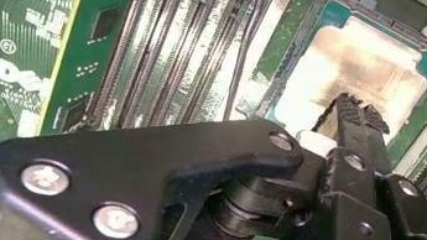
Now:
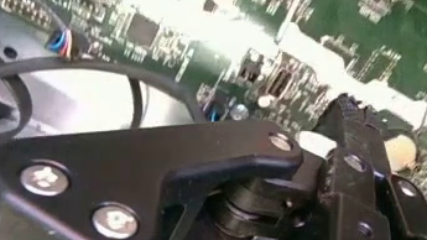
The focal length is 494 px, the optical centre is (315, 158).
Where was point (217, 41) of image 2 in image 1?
out of view
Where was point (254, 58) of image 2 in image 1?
out of view
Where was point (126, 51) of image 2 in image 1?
out of view
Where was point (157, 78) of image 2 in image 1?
out of view
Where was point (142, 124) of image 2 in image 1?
out of view
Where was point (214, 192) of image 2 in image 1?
on the gripper
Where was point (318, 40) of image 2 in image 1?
out of view
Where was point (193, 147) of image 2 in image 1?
on the gripper
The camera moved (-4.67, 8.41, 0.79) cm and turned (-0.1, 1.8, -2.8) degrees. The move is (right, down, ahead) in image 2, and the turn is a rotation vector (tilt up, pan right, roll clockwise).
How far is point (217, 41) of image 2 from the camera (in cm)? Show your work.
In image 1: out of view, so can't triangulate
Depth: about 20.4 cm
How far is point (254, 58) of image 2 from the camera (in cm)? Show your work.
In image 1: out of view, so can't triangulate
Depth: about 20.8 cm
